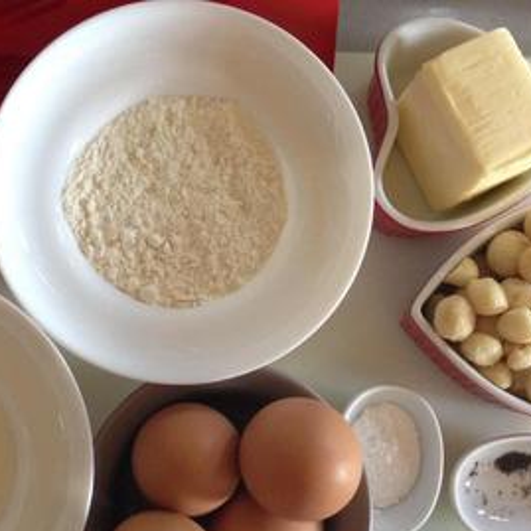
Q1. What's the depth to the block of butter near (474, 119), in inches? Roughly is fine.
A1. 21 inches

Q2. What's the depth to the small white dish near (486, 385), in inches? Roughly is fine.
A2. 21 inches

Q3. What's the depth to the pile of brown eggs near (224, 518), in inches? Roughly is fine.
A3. 20 inches

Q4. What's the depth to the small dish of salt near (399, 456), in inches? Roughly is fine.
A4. 21 inches

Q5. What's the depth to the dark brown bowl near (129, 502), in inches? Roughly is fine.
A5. 21 inches

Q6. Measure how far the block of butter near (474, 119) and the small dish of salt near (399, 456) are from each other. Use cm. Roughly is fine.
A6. 13 centimeters

